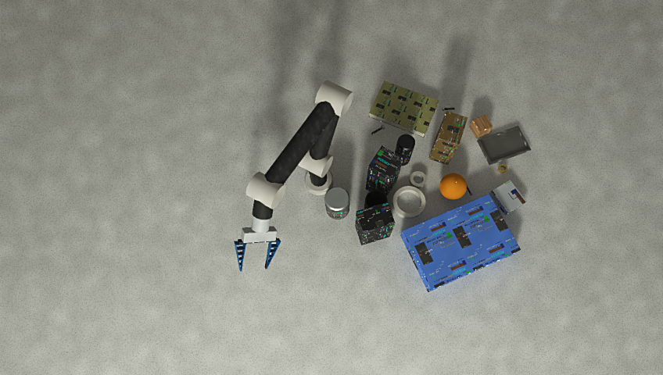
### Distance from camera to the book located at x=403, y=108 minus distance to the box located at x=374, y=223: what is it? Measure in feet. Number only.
0.9

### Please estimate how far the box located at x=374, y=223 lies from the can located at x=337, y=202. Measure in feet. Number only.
0.5

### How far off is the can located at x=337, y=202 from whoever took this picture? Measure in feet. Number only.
4.5

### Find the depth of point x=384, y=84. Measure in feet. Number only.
5.2

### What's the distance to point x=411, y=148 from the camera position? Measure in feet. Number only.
4.5

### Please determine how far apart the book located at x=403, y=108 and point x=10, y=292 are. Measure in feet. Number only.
4.4

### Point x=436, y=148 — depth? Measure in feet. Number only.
4.7

